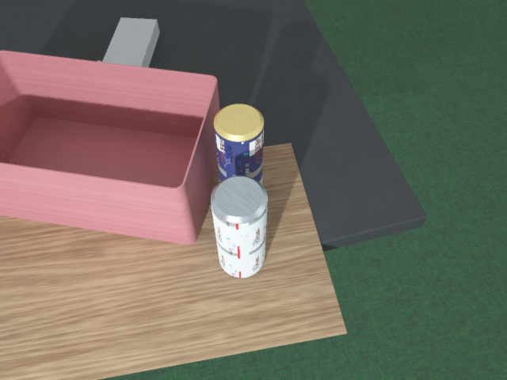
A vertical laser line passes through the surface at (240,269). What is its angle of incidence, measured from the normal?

90 deg.

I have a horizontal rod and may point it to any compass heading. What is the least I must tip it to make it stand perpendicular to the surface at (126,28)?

90 deg.

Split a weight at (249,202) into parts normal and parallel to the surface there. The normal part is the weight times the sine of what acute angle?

90 deg.

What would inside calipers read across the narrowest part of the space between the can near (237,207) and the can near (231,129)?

43 millimetres.

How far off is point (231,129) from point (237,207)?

95 millimetres.

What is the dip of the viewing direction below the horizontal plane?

56 deg.

